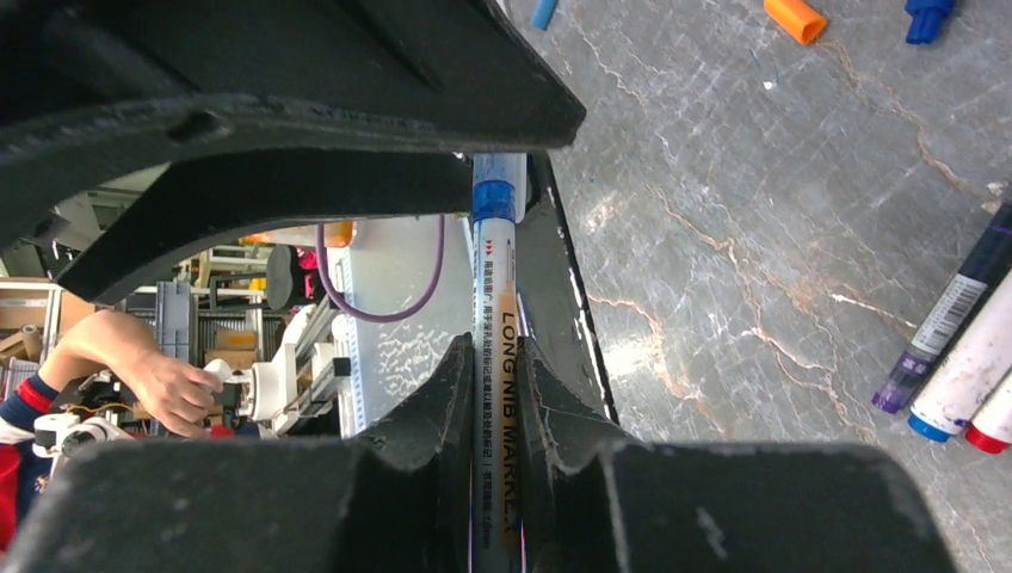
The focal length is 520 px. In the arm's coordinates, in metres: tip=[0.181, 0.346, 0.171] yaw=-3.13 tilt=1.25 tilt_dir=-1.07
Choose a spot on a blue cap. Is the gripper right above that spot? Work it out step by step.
Blue cap: pixel (939, 436)
Going straight down, the gripper lands at: (784, 344)
Gap right in the image ≈ 0.060 m
Gap up in the image ≈ -0.033 m
Image right, in the arm's axes = (cos(yaw), sin(yaw)) = (cos(-3.13), sin(-3.13)) = (-1.000, -0.012)
Image up, in the arm's axes = (-sin(yaw), cos(yaw)) = (0.012, -1.000)
Move = gap right * image right + gap up * image up = 0.060 * (-1.000, -0.012) + (-0.033) * (0.012, -1.000) = (-0.060, 0.032) m
New position = tip + move = (0.181, 0.346) + (-0.060, 0.032) = (0.121, 0.378) m
Distance to move = sqrt((-0.060)^2 + 0.032^2) = 0.068 m
Lined up (within 0.02 m)? 0.068 >= 0.02, so no
